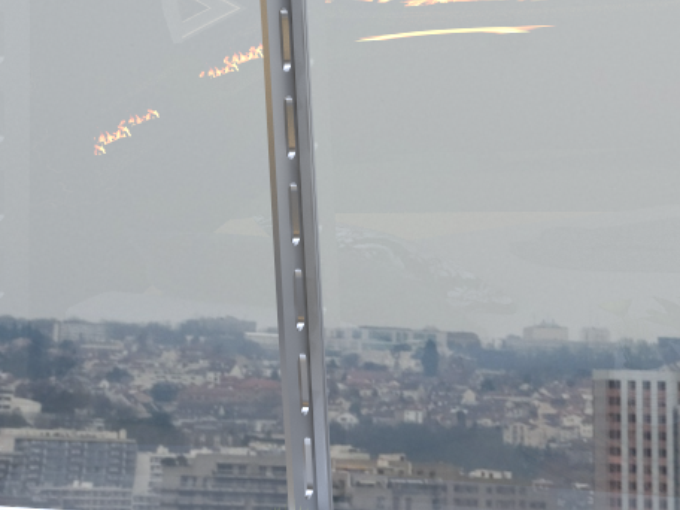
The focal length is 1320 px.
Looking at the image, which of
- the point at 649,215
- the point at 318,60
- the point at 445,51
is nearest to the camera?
the point at 649,215

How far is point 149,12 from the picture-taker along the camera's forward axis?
457cm

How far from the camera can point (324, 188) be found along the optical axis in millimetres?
4584

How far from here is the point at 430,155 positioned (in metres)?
4.32

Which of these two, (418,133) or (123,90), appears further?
(123,90)

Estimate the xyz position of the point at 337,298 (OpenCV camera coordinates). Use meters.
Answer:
(-0.01, 0.15, 4.63)

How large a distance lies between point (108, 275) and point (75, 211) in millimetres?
260

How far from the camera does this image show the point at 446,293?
4372mm

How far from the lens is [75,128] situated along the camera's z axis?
4.66 meters

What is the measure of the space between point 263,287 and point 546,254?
1.07 metres

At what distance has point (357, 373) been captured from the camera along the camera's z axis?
4.63m

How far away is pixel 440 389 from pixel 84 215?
1402mm

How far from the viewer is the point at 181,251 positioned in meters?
4.71

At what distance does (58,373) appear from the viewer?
4.81 m

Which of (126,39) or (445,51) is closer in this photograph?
(445,51)

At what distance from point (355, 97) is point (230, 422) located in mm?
1268

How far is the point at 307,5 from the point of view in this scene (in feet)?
14.7

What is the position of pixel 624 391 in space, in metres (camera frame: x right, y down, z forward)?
(0.84, 0.40, 4.08)

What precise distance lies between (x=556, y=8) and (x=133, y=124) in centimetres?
155

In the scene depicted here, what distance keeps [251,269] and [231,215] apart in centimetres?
20

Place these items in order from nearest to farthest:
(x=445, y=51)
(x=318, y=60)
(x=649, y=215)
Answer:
(x=649, y=215), (x=445, y=51), (x=318, y=60)

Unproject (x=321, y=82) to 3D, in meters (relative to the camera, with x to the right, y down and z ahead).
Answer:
(-0.06, -0.59, 4.52)

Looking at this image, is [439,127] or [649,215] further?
[439,127]
